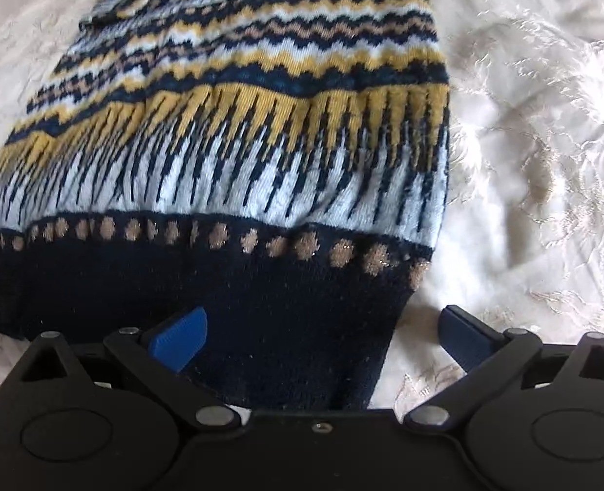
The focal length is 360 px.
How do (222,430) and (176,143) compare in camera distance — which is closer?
(222,430)

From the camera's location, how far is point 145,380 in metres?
0.068

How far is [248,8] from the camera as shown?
0.267m

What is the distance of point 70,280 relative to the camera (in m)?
0.194

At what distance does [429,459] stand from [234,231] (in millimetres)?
144

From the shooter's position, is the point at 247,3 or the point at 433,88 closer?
the point at 433,88

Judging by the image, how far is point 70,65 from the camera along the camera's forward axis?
0.312 m

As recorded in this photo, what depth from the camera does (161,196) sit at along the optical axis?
188 mm

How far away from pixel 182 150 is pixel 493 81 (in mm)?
189

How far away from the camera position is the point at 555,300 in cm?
13.8

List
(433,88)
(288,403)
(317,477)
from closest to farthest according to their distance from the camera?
1. (317,477)
2. (288,403)
3. (433,88)

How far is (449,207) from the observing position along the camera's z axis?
0.160 m

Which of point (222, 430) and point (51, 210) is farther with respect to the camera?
point (51, 210)

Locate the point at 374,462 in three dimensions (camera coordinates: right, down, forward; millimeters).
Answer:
(11, 33, 48)

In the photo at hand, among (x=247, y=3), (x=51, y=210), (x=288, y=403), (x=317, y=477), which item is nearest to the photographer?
(x=317, y=477)

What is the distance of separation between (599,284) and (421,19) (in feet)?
0.673

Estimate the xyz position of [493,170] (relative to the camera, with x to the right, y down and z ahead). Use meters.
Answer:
(0.096, -0.037, 0.162)

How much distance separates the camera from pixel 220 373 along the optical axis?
0.171 m

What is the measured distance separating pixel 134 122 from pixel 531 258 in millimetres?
253

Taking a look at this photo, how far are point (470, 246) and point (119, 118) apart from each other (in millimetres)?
238

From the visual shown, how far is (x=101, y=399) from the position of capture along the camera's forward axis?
2.26 inches

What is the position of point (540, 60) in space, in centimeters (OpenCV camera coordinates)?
(15.7, -12.1, 18.0)

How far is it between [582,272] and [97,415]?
0.192 m
